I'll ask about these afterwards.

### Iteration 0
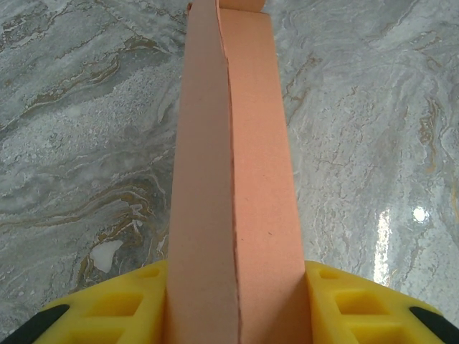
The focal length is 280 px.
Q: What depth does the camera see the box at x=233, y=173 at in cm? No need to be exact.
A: about 8 cm

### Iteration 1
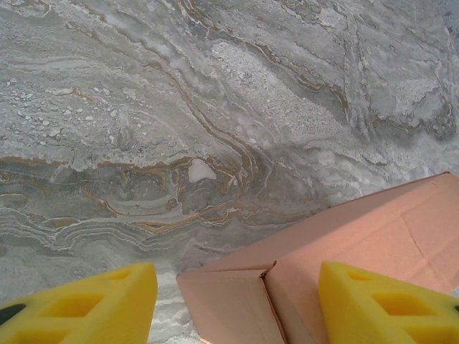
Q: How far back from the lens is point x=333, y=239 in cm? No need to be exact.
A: about 11 cm
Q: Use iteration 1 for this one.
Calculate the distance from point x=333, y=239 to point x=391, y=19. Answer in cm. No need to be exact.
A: about 47 cm
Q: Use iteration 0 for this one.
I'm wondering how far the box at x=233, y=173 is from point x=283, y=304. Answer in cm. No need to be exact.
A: about 4 cm

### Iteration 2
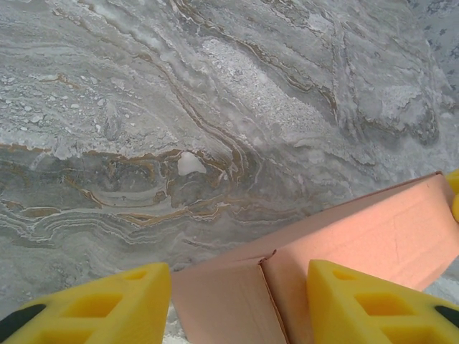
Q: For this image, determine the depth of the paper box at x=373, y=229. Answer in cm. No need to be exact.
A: about 12 cm
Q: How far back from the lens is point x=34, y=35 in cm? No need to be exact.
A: about 18 cm
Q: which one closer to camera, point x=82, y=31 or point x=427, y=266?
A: point x=427, y=266
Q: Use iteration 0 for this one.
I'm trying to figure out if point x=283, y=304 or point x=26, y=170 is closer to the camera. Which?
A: point x=283, y=304
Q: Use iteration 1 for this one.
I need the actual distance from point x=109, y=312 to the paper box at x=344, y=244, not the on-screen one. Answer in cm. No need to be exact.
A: about 9 cm
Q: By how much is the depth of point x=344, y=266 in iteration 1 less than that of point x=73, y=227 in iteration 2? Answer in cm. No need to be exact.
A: 7 cm
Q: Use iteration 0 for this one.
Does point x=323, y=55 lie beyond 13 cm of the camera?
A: yes
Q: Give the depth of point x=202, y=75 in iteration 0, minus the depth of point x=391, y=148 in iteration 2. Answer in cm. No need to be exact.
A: -25 cm
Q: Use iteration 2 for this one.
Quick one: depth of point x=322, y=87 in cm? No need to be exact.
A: about 32 cm
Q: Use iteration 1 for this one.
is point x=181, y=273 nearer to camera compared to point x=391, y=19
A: yes
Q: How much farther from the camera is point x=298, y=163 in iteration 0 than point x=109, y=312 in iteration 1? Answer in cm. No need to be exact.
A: 16 cm
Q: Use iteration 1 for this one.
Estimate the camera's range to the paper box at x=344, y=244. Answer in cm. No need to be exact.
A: about 11 cm
